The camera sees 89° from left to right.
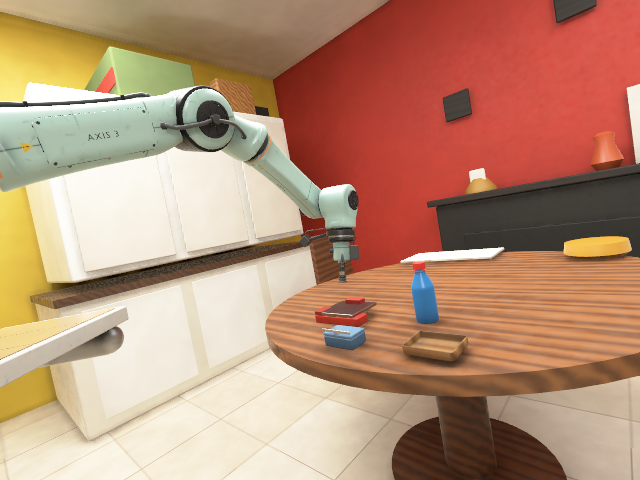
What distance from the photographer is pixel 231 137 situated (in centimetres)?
57.4

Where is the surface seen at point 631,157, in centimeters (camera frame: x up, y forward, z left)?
(60.3, 239.7, -227.6)

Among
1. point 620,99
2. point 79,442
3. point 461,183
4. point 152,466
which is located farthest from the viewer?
point 461,183

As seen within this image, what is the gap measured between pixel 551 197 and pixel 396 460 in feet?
7.345

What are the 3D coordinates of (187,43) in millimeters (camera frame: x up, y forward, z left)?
(2106, 3517, 1420)

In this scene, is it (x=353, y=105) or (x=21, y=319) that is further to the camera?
(x=353, y=105)

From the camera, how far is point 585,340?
63.5 centimetres

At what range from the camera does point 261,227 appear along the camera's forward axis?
120.13 inches

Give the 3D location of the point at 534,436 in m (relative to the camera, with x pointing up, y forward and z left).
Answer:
(-0.833, 1.391, -0.909)

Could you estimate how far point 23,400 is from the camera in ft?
8.347

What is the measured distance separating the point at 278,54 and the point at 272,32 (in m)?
0.477

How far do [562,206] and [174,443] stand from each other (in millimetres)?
3037

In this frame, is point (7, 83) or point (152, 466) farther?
point (7, 83)

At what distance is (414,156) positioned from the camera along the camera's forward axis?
137.65 inches

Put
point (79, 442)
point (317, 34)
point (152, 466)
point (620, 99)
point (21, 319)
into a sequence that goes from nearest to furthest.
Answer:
point (152, 466), point (79, 442), point (620, 99), point (21, 319), point (317, 34)

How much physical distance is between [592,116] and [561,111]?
208 millimetres

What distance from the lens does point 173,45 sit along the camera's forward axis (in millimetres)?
3508

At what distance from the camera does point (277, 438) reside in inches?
66.32

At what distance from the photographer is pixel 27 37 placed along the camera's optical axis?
9.067 ft

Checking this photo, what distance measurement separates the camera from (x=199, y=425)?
193.4 cm

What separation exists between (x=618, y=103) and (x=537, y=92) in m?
0.541

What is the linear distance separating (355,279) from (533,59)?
99.36 inches

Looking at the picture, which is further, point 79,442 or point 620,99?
point 620,99
